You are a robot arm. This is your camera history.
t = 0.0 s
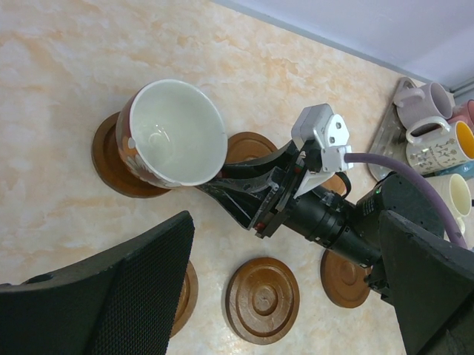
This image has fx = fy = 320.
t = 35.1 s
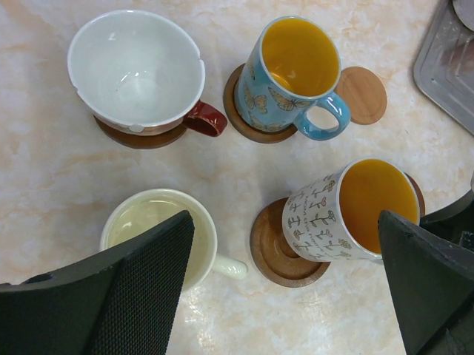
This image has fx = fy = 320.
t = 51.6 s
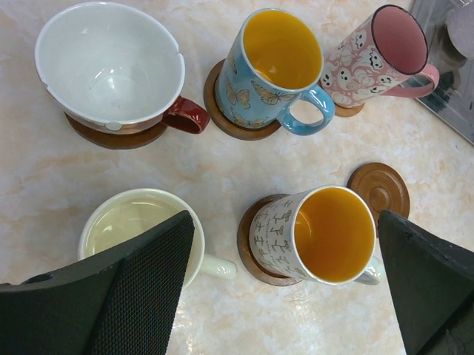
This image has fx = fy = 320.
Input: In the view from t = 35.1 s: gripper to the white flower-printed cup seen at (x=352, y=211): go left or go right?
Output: right
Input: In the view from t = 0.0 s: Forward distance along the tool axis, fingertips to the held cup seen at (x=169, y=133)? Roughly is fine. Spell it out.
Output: twenty-one centimetres
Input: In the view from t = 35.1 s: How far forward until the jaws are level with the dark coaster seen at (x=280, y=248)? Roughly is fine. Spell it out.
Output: ten centimetres
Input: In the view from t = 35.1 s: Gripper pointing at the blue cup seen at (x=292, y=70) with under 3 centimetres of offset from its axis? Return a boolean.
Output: false
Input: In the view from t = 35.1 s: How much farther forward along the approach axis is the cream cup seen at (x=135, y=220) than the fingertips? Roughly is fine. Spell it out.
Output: ten centimetres
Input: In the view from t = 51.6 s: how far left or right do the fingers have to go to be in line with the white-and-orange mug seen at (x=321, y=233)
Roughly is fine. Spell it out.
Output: four centimetres right
